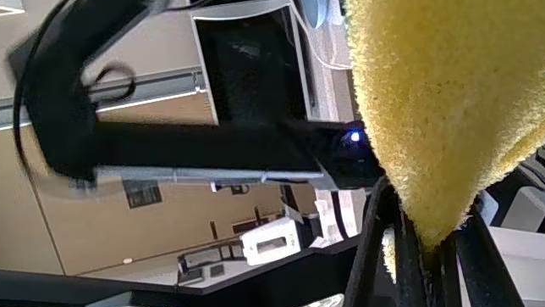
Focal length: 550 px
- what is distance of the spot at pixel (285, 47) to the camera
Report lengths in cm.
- Somewhere near 165.2 centimeters.
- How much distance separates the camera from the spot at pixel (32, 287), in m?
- The spot at pixel (32, 287) sits about 0.334 meters away.
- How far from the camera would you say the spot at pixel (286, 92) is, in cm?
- I'd estimate 169.5 centimeters.
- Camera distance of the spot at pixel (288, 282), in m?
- It's 0.366 meters away.
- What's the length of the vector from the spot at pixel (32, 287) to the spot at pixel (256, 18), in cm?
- That's roughly 136.1 centimeters.
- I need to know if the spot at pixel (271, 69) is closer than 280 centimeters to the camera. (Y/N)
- Y.
